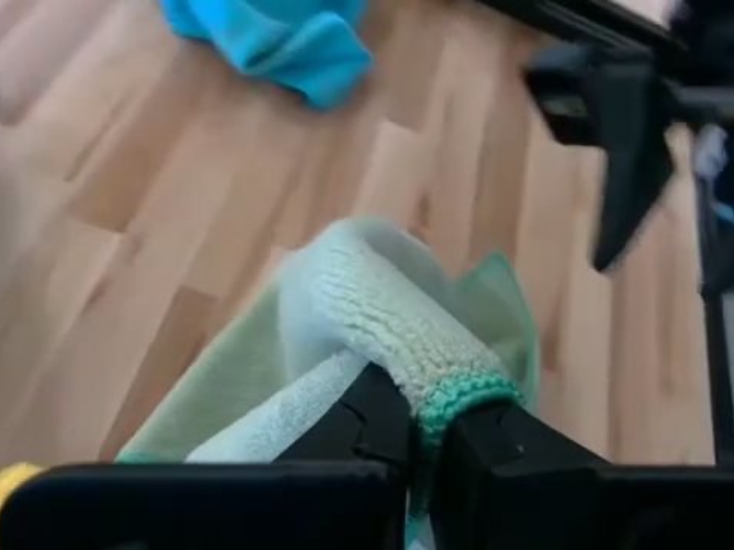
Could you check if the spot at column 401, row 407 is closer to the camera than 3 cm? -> No.
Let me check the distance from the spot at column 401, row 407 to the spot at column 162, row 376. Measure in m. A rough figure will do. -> 0.24
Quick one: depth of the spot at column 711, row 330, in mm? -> 410
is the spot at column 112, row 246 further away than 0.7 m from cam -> No.
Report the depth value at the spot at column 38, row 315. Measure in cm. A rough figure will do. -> 28
